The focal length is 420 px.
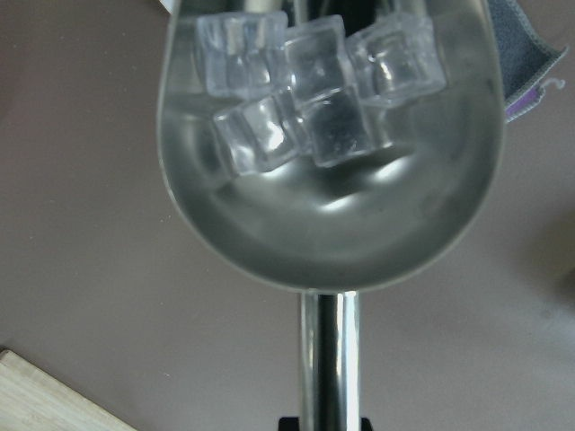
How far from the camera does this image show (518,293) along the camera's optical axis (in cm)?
38.9

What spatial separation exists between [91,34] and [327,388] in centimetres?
27.6

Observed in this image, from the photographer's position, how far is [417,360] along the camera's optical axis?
1.395 ft

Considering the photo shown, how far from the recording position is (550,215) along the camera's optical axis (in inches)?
13.86

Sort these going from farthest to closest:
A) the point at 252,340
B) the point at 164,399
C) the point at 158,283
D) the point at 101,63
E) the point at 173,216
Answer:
1. the point at 164,399
2. the point at 252,340
3. the point at 158,283
4. the point at 173,216
5. the point at 101,63

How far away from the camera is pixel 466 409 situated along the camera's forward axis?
18.12 inches

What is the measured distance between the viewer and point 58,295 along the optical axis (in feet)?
1.25

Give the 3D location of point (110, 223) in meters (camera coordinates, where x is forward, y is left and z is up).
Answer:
(0.348, 0.149, -0.008)

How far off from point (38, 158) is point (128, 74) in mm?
102

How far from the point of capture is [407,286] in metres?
0.38

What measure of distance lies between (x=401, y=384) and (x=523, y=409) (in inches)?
5.85

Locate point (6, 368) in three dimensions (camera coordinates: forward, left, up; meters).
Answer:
(0.402, 0.274, -0.151)

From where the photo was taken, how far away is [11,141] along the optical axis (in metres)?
0.32

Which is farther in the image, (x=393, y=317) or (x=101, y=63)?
(x=393, y=317)

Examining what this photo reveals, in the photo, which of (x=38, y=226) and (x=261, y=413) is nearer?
(x=38, y=226)

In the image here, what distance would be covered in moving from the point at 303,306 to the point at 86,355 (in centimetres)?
34.7

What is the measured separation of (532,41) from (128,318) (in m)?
0.40

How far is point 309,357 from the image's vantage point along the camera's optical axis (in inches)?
5.32

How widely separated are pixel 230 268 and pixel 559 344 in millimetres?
339

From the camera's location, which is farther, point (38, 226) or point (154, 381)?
point (154, 381)

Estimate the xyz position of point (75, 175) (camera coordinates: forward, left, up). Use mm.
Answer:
(329, 168, 31)

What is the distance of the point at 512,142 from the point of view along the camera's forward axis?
0.32 meters

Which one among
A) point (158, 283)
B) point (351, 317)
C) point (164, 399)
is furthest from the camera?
point (164, 399)
